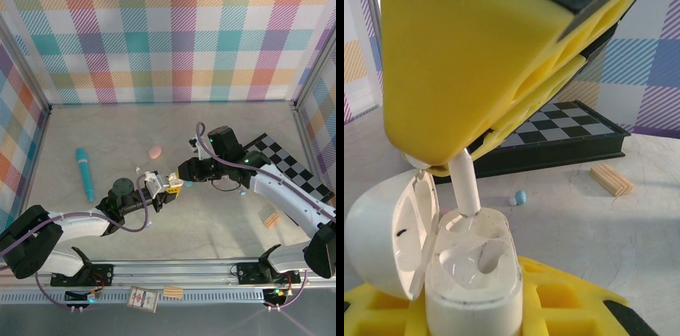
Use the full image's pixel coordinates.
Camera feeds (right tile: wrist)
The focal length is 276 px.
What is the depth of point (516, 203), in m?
0.379
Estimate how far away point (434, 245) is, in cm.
7.3
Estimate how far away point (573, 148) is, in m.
0.449
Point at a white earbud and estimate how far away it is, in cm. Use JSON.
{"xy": [465, 183], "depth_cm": 6.5}
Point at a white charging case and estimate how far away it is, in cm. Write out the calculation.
Position in the image: (471, 283)
Opposite edges: (365, 192), (521, 318)
Span in pixels = √((521 − 365)² + (318 − 192)²) = 201 px
Physical span ≈ 4.2 cm
Distance = focal length × physical span ÷ span in pixels = 276 × 4.2 ÷ 201 = 5.8 cm
